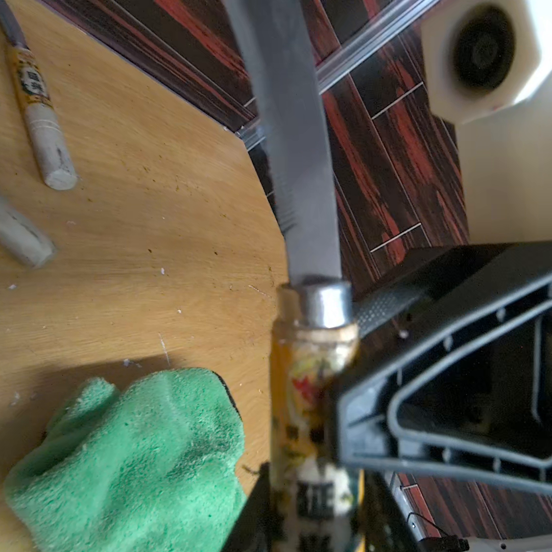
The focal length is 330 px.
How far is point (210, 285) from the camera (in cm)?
42.0
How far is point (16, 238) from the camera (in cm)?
22.9
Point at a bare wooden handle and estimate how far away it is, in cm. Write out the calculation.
Position in the image: (56, 168)
Endpoints: (16, 46), (63, 189)
Span in the image = sqrt((63 - 16)**2 + (189 - 46)**2) = 151 px
Real span ~ 13.2 cm
Distance = focal length * real span / span in the image = 330 * 13.2 / 151 = 28.8 cm
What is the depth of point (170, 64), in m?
0.530
